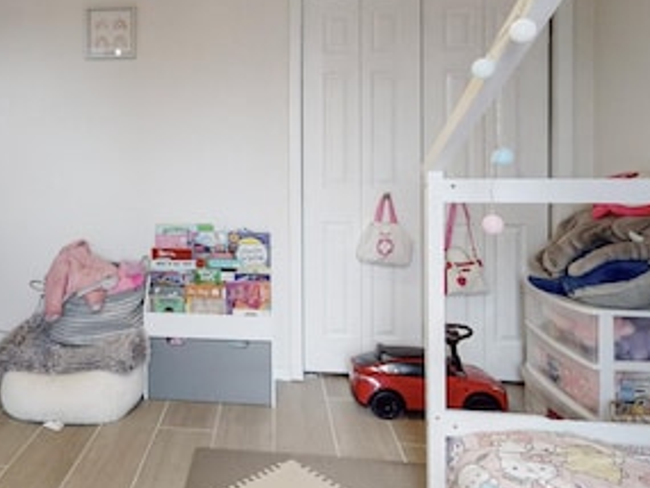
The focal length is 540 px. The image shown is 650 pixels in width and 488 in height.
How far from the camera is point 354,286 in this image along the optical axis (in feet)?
10.0

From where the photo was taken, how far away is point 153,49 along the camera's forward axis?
2642 mm

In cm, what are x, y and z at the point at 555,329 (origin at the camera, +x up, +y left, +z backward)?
(-30, -86, -255)

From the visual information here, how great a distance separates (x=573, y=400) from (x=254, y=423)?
1.24m

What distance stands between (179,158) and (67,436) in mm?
1416

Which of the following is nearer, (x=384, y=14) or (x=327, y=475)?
(x=327, y=475)

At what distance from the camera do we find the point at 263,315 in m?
2.66

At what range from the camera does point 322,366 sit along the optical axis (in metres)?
3.12

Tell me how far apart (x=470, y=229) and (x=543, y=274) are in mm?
422

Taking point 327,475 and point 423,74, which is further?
point 423,74

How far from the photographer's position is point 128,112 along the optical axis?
270 cm

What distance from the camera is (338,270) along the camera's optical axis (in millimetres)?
3034

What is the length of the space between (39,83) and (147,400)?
69.3 inches

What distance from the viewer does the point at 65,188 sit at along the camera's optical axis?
2.74 metres

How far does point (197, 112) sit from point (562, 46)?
6.05ft

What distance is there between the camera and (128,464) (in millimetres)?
2144

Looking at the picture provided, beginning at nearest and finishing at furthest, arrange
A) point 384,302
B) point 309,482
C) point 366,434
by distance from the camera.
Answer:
1. point 309,482
2. point 366,434
3. point 384,302

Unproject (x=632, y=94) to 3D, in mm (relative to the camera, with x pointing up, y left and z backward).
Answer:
(672, -1250, -2593)

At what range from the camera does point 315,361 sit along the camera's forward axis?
3.11 m

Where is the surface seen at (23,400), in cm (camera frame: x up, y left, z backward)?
(-70, 135, -230)

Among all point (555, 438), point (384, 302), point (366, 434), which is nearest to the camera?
point (555, 438)

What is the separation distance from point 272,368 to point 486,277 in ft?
3.95

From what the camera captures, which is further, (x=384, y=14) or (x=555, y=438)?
(x=384, y=14)
